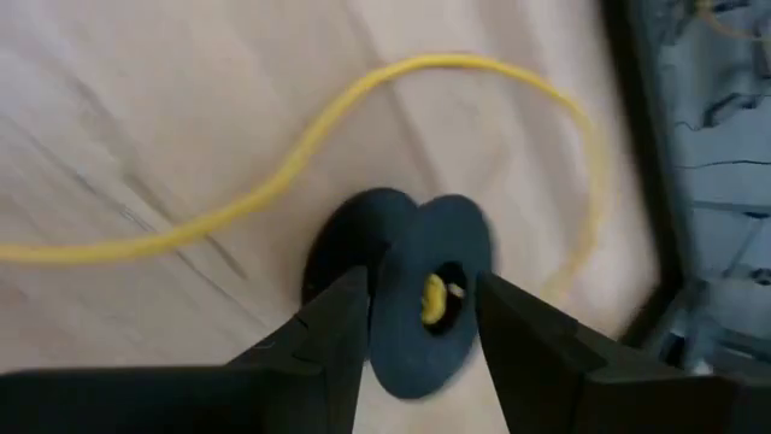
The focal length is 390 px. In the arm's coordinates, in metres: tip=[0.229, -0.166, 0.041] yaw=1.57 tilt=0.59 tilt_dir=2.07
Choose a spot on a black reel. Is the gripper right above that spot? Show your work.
Black reel: at (413, 242)
Spot straight below the gripper: (393, 272)
Gap right in the picture ≈ 0.008 m
Gap up in the picture ≈ 0.009 m
Picture right, in the arm's axes = (cos(yaw), sin(yaw)) = (cos(1.57), sin(1.57)) = (0.001, 1.000)
Picture up, in the arm's axes = (-sin(yaw), cos(yaw)) = (-1.000, 0.001)
Move = gap right × picture right + gap up × picture up = 0.008 × (0.001, 1.000) + 0.009 × (-1.000, 0.001) = (-0.009, 0.008) m
Target = tip + move = (0.229, -0.166) + (-0.009, 0.008) = (0.220, -0.158) m
Distance to move = √((-0.009)² + 0.008²) = 0.012 m
Lined up (within 0.02 m)? 0.012 < 0.02, so yes
